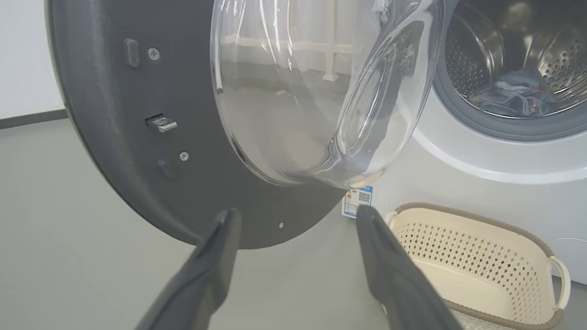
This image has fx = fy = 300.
the washing machine at (x=557, y=193) distance to camera ... 46.0 centimetres
estimated depth of the cream basket at (x=484, y=279) ... 55.7 centimetres
the cream basket at (x=484, y=279) distance from the washing machine at (x=557, y=193) ... 21.0 centimetres
greater camera distance (the surface at (x=313, y=259), the surface at (x=151, y=97)) ... the surface at (x=313, y=259)
the surface at (x=19, y=63)/the surface at (x=78, y=269) farther from lens ... the surface at (x=19, y=63)
the surface at (x=516, y=41) vs the surface at (x=299, y=175) depth delta ... 36.3 centimetres
